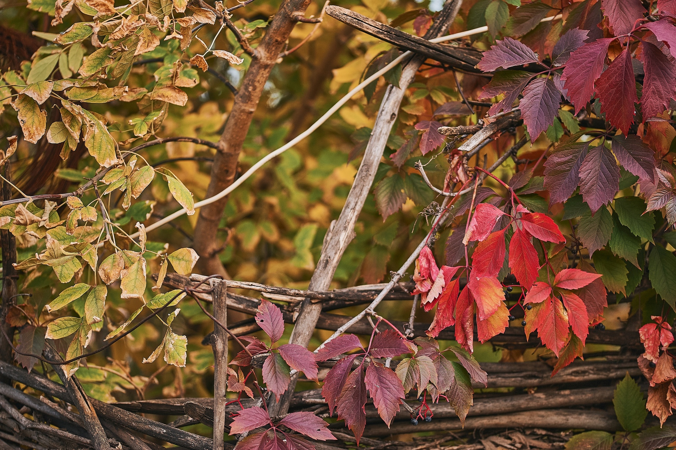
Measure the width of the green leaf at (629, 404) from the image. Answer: 1.5 inches
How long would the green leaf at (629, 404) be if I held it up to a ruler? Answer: 2.8 inches
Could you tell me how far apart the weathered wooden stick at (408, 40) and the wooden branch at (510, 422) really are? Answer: 19.5 inches
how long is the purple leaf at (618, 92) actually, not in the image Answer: 3.2 inches
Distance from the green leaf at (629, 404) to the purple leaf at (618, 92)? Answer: 15.5 inches
